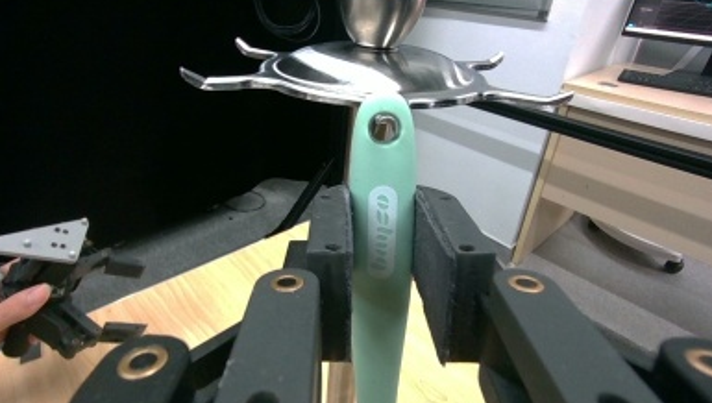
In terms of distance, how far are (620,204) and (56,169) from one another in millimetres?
1818

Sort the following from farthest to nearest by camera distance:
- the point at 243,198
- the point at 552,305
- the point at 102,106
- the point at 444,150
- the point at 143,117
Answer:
1. the point at 243,198
2. the point at 444,150
3. the point at 143,117
4. the point at 102,106
5. the point at 552,305

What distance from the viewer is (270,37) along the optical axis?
1.58 meters

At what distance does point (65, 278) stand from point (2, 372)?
18.1 centimetres

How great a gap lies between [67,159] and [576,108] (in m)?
1.63

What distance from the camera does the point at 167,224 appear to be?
1622 mm

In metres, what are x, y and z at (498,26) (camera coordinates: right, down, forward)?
(0.487, -0.599, 1.371)

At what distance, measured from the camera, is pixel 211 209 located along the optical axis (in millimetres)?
1876

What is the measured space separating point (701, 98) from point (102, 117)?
72.56 inches

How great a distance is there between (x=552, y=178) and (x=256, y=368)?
158.3cm

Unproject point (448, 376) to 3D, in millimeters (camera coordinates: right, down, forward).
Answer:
(112, 212, 492)

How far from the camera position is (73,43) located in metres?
1.13

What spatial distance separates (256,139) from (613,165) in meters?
1.35

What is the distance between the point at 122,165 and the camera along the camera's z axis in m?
1.39

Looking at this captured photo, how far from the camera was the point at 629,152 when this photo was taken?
0.95 m

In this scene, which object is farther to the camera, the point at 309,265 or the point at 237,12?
the point at 237,12

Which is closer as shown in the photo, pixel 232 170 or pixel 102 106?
pixel 102 106

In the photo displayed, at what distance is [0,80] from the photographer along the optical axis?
1.05 metres

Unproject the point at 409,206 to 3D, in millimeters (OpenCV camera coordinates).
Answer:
(14, 1, 104)

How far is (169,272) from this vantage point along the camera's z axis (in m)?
1.50

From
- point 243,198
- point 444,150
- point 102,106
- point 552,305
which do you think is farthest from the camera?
point 243,198

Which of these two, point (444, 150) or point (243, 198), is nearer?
point (444, 150)

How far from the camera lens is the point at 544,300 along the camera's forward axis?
2.56 inches
